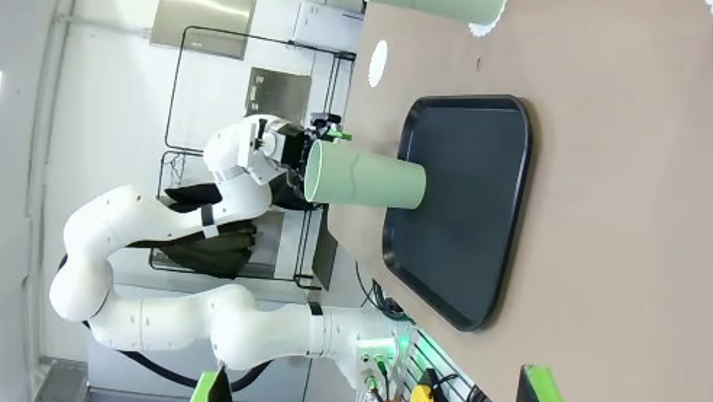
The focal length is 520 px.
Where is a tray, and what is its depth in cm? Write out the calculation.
Location: (448, 247)
Edges: (435, 309), (475, 96)
Apparent span = √((475 − 435)² + (309 − 96)²) = 217 px
Real span ≈ 26.7 cm
Distance = focal length × real span ÷ apparent span = 520 × 26.7 ÷ 217 = 64.0 cm
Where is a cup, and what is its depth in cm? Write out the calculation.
Location: (348, 174)
Edges: (306, 170), (425, 178)
Apparent span = √((425 − 306)² + (178 − 170)²) = 119 px
Real span ≈ 16.8 cm
Distance = focal length × real span ÷ apparent span = 520 × 16.8 ÷ 119 = 73.4 cm
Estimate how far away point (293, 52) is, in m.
4.165
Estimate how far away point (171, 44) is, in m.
3.846
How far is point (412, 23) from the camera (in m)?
0.857
